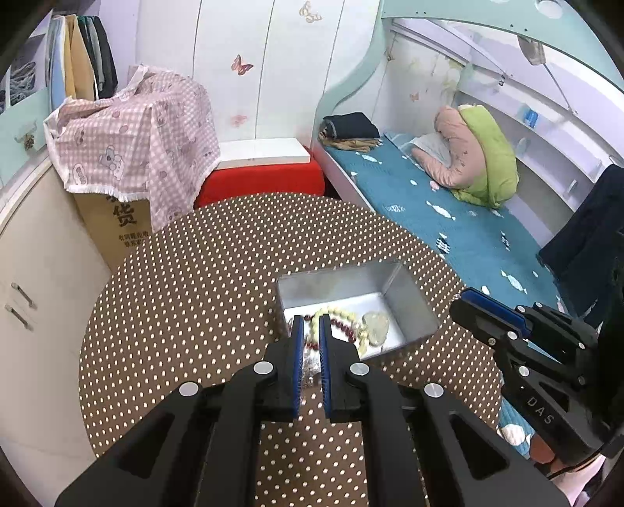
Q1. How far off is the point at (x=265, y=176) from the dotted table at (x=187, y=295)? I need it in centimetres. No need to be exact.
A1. 109 centimetres or so.

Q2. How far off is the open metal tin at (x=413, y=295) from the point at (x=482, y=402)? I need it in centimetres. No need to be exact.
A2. 18 centimetres or so.

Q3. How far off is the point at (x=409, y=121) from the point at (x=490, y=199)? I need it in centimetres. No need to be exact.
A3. 87 centimetres or so.

